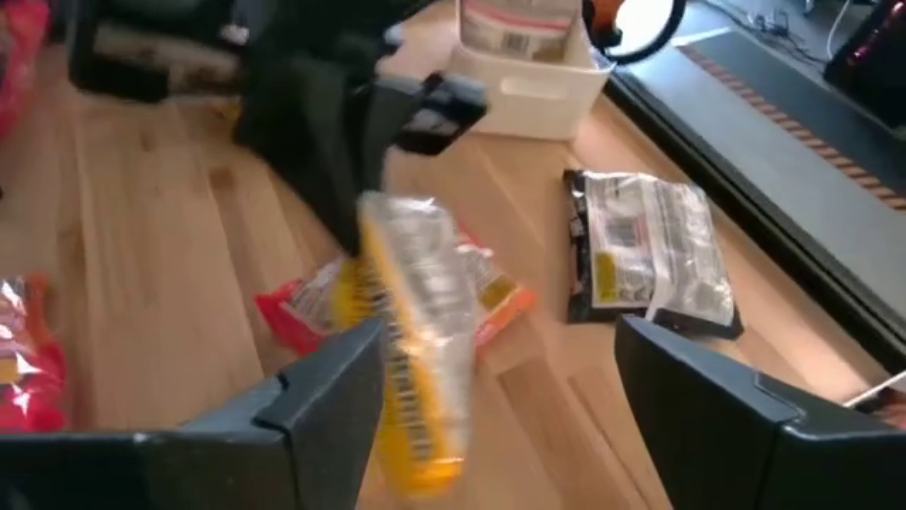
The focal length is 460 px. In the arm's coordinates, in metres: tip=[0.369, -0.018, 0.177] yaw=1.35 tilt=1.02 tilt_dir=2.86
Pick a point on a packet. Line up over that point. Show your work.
Packet: pixel (414, 319)
Where the gripper would land: (448, 493)
Gap right in the picture ≈ -0.023 m
Gap up in the picture ≈ 0.033 m
Picture right, in the arm's axes = (cos(yaw), sin(yaw)) = (cos(1.35), sin(1.35)) = (0.219, 0.976)
Picture up, in the arm's axes = (-sin(yaw), cos(yaw)) = (-0.976, 0.219)
Move = gap right × picture right + gap up × picture up = -0.023 × (0.219, 0.976) + 0.033 × (-0.976, 0.219) = (-0.037, -0.015) m
Target = tip + move = (0.369, -0.018) + (-0.037, -0.015) = (0.332, -0.033) m
Distance to move = √((-0.037)² + (-0.015)²) = 0.040 m
Lined up to begin with (within 0.02 m)? 0.040 ≥ 0.02, so no
